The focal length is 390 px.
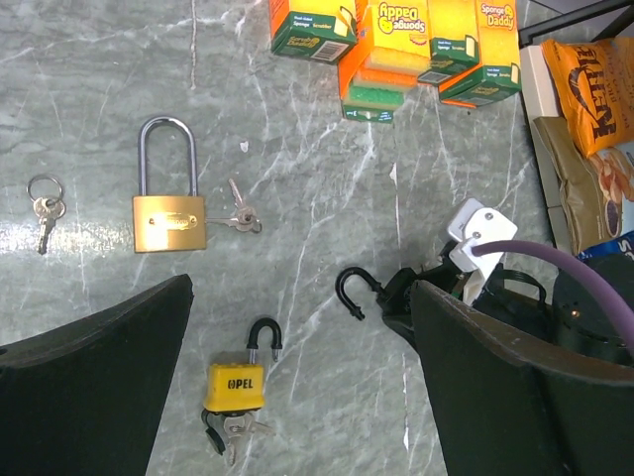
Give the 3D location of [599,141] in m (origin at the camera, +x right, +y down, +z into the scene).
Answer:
(0.394, -0.137, 0.531)

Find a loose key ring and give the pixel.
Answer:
(44, 206)

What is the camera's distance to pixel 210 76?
353mm

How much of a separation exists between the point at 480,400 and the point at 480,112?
1.693 ft

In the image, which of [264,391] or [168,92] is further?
[264,391]

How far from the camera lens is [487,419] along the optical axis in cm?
8.2

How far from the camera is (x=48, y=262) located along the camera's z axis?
28.9 cm

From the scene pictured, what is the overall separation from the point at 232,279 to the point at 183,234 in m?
0.061

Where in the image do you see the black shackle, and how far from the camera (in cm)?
(341, 282), 40.1 cm

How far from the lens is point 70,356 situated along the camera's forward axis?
0.253ft

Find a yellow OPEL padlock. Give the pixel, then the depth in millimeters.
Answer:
(238, 382), 323 millimeters

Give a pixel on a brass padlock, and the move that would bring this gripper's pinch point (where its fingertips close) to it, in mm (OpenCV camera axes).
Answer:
(170, 218), offset (-113, -36, 168)

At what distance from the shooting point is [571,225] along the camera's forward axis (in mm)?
520

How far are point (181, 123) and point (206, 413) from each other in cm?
24.6

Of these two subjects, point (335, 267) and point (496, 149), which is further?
point (496, 149)

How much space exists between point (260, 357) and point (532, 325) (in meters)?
0.232

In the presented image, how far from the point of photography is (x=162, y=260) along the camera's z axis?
0.327m

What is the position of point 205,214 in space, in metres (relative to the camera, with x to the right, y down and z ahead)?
(-0.098, -0.023, 0.345)

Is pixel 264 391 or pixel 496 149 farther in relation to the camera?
pixel 496 149

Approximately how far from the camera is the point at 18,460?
0.068 meters

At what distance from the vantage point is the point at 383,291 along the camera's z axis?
40.6cm
